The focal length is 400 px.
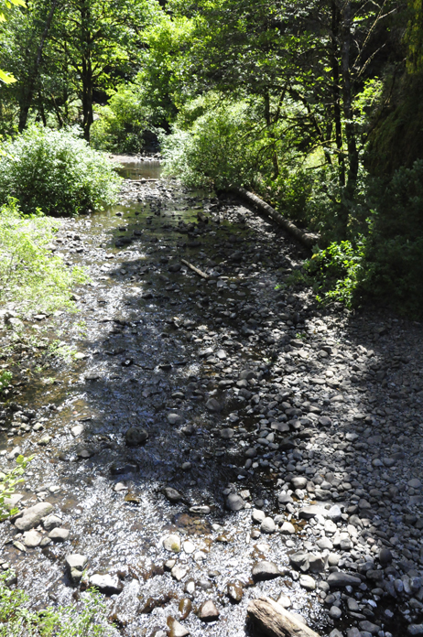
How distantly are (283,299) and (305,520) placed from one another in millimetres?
5393

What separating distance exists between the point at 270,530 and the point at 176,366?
3242mm

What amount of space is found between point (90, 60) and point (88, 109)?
2.78 m

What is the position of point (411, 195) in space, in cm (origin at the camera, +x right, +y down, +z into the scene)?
(362, -223, 730)

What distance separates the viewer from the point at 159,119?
42.1 metres

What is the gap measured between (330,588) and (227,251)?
9630 mm

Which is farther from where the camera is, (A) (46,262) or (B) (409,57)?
(B) (409,57)

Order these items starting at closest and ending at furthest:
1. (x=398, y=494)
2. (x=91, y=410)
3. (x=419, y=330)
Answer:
(x=398, y=494), (x=91, y=410), (x=419, y=330)

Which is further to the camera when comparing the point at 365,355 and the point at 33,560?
the point at 365,355

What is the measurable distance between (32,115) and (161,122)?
14.4m

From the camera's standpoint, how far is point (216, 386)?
639 cm

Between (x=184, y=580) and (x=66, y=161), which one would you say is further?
(x=66, y=161)

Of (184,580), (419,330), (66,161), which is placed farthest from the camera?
(66,161)

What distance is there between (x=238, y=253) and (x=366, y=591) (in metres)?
9.17

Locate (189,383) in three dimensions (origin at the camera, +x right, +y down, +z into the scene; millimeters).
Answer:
(-340, 1036, 6399)

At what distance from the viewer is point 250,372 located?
6.63 meters

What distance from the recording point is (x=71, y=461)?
4.86m

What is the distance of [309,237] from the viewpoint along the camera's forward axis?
38.3 ft

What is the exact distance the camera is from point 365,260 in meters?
7.47

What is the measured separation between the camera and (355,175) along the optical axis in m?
9.14

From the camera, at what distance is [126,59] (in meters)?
26.7

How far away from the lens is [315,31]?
403 inches

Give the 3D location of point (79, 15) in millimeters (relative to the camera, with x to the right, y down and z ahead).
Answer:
(-7912, -18154, 24198)
